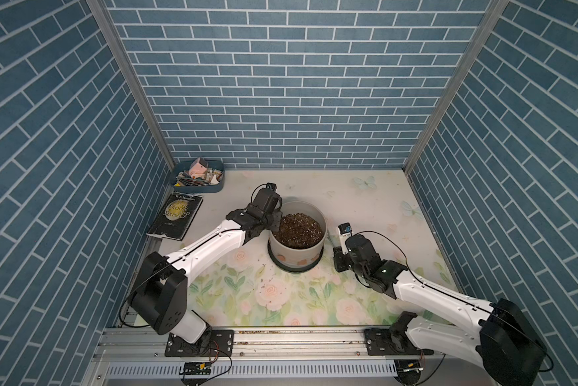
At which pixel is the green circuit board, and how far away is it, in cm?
(191, 368), 73.3 cm
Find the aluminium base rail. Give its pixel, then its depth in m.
(258, 357), 0.731 m
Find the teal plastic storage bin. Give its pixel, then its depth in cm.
(213, 181), 111.4 cm
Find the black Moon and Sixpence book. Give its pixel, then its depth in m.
(173, 219), 1.025 m
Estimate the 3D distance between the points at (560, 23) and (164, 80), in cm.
115.8
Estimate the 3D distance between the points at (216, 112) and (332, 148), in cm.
55.2
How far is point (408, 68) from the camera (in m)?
0.892
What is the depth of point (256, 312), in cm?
81.7
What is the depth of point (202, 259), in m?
0.487
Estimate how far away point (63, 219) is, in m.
0.627
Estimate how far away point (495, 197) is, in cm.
76.2
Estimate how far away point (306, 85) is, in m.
0.937
